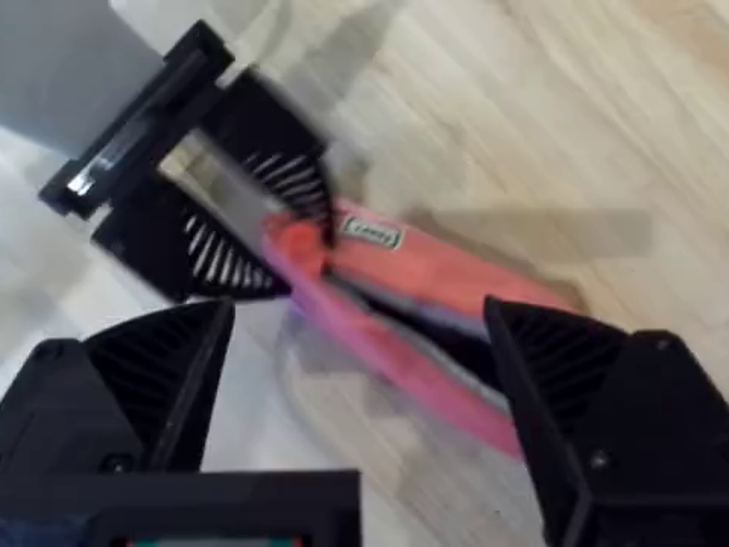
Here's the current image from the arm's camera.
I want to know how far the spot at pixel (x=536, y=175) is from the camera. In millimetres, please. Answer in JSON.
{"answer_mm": 363}

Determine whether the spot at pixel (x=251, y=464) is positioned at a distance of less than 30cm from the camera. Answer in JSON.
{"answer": false}

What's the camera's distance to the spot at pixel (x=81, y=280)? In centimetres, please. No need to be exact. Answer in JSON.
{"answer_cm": 39}

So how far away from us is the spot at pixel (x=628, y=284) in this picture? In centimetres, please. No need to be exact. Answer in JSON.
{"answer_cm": 36}

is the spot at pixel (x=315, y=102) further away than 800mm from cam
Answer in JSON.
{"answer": false}

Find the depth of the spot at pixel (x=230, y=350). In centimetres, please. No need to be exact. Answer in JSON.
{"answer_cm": 39}

